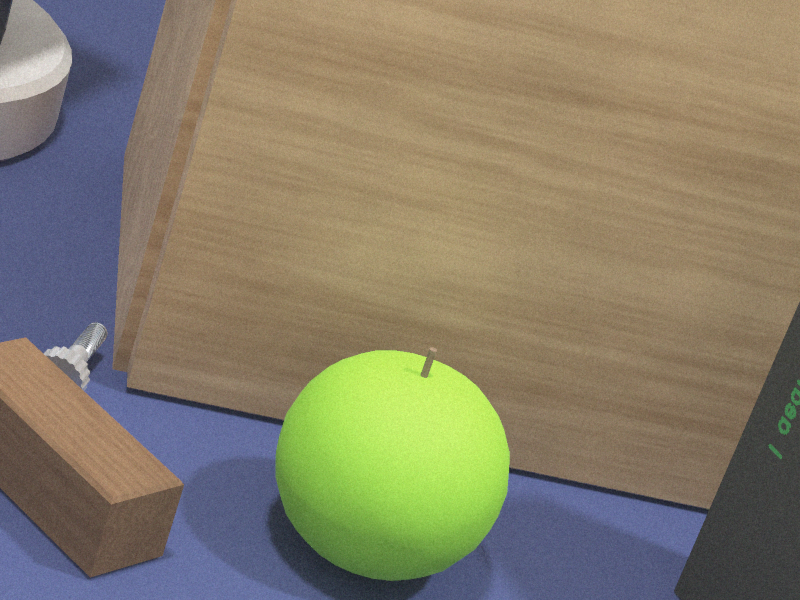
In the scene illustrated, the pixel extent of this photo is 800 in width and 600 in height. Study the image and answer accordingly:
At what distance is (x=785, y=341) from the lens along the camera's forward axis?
782mm

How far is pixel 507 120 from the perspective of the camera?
0.796 metres

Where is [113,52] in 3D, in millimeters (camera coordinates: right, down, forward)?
(-130, -112, 1081)

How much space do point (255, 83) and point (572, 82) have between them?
0.344 ft

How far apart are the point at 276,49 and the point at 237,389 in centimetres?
13.1

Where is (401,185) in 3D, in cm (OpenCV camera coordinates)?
(0.1, -3.9, 80.6)

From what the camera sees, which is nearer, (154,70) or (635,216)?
(635,216)

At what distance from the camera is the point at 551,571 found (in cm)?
82.2

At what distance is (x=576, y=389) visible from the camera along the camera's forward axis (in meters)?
0.852

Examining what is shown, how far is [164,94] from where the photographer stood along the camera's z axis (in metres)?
0.883

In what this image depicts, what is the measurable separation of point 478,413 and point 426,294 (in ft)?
0.245

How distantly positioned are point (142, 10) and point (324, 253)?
1.149 ft

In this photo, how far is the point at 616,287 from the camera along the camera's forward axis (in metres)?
0.832

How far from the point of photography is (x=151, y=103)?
36.49 inches

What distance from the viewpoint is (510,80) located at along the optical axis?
78.9cm

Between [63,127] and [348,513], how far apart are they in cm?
31.4

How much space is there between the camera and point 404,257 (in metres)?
0.820

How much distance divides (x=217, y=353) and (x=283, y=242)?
0.162 ft

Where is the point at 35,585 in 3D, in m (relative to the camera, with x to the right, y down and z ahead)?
(-0.112, 0.087, 0.731)

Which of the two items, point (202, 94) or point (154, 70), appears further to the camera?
point (154, 70)

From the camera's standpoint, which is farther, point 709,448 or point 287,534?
point 709,448

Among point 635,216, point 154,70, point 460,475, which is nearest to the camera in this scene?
point 460,475

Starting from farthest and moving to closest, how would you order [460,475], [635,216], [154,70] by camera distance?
[154,70]
[635,216]
[460,475]
